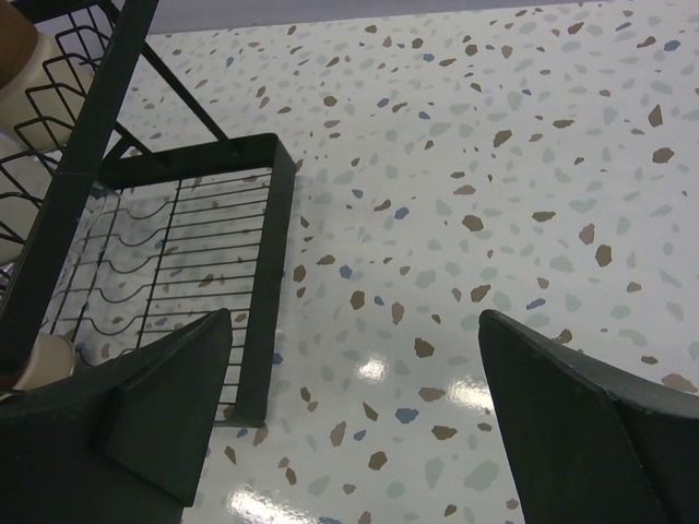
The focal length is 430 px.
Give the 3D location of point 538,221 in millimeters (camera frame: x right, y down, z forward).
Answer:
(163, -43, 386)

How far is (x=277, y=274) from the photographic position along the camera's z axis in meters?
0.408

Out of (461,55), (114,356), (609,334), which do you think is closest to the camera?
(609,334)

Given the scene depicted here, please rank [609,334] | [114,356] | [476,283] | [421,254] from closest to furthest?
1. [609,334]
2. [476,283]
3. [421,254]
4. [114,356]

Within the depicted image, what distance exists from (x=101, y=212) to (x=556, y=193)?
534mm

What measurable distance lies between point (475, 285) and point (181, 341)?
1.006 feet

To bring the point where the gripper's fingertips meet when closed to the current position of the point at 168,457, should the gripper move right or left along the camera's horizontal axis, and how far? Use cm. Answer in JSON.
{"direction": "left", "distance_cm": 4.3}

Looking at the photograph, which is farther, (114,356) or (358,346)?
(114,356)

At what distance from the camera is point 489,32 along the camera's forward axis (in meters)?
0.503

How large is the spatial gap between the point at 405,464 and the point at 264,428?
0.129m

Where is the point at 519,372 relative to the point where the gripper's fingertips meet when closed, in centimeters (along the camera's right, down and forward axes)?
(4.4, 1.0, -3.6)

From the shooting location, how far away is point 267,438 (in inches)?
14.76

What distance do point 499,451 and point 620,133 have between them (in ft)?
1.013

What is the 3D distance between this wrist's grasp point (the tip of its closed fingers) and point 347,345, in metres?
0.246

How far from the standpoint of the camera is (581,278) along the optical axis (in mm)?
354

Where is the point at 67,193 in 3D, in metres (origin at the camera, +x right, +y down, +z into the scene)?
(-0.142, -0.037, 0.208)

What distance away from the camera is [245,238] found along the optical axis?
0.478 meters

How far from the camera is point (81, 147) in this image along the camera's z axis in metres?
0.218

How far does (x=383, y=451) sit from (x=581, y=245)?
0.786ft

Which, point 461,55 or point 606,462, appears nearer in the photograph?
point 606,462

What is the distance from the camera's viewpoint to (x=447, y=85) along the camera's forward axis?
1.598 ft

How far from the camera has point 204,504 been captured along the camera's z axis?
36.6 centimetres

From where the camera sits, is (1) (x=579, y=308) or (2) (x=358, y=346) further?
(2) (x=358, y=346)

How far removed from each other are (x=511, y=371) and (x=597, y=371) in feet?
0.100

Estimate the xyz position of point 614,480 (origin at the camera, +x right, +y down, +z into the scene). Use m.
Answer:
(0.043, 0.036, 0.071)

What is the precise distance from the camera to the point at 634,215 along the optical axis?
1.191ft

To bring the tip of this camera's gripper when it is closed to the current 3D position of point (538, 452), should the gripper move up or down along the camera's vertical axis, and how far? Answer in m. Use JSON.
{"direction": "down", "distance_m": 0.026}
